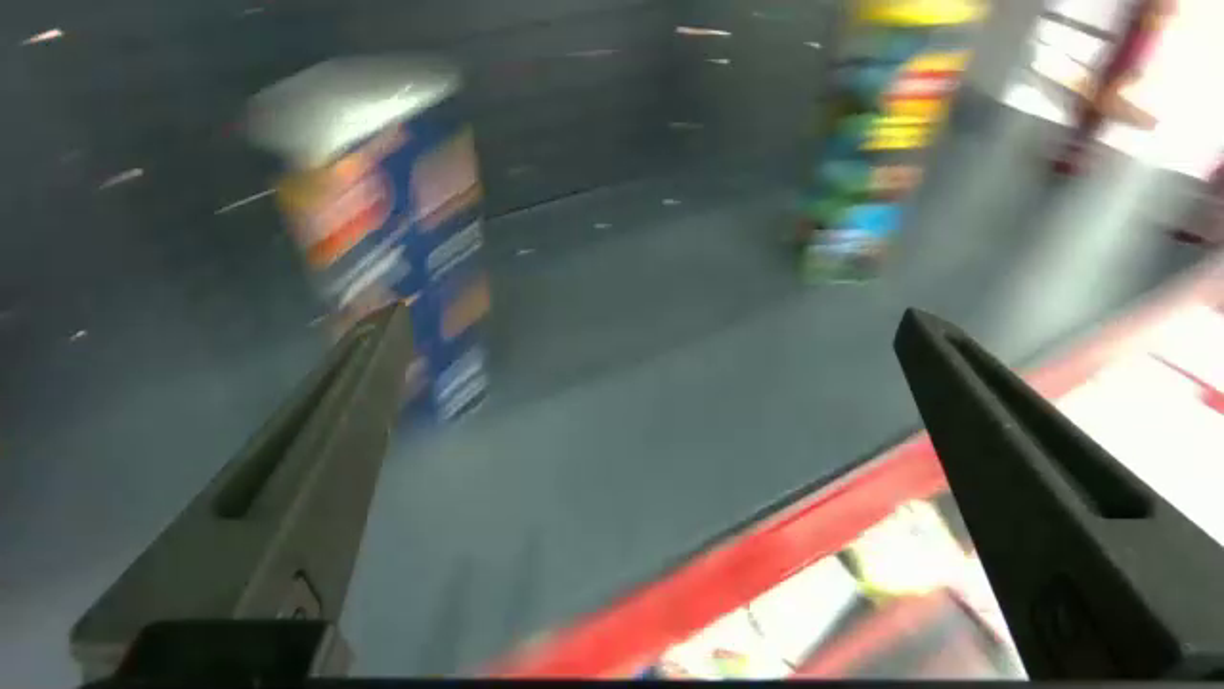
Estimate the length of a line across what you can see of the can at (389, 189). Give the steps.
Physical size ≈ 20.2 cm
Endpoints: (335, 59), (478, 399)
Size in the image = √((478 - 335)² + (399 - 59)²) = 369 px
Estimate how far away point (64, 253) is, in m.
0.375
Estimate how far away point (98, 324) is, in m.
0.405
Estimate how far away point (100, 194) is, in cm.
36.5
